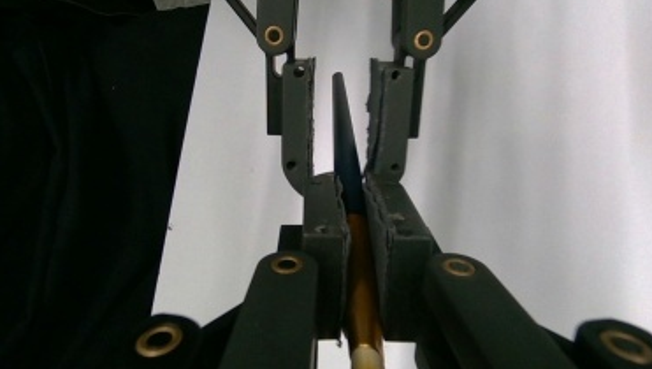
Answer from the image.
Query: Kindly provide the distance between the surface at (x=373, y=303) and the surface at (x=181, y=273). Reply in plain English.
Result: Straight-line distance, the surface at (x=373, y=303) to the surface at (x=181, y=273): 161 millimetres.
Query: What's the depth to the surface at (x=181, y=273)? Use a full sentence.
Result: The distance from the camera to the surface at (x=181, y=273) is 214 millimetres.
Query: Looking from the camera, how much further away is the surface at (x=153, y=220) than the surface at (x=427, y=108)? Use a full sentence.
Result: The difference in camera distance, the surface at (x=153, y=220) minus the surface at (x=427, y=108), is 82 millimetres.
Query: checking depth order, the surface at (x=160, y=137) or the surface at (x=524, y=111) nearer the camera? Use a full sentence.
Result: Between the surface at (x=160, y=137) and the surface at (x=524, y=111), the one that comes first in depth is the surface at (x=524, y=111).
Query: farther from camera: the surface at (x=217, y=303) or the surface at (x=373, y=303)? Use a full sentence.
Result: Comparing the surface at (x=217, y=303) with the surface at (x=373, y=303), the object at greater depth is the surface at (x=217, y=303).
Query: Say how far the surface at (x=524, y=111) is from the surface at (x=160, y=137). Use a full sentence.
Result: The surface at (x=160, y=137) lies at a distance from the surface at (x=524, y=111) of about 278 millimetres.
